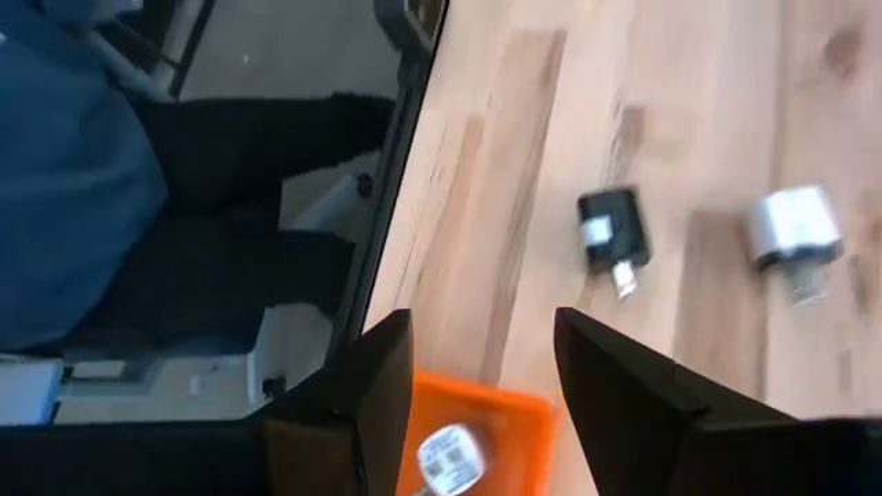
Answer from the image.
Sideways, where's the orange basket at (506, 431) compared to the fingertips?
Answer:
right 0.020 m
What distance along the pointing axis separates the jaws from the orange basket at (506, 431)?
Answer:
0.104 m
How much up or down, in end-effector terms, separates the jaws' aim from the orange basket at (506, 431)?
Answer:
down 0.129 m
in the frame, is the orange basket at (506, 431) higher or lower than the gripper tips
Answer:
lower
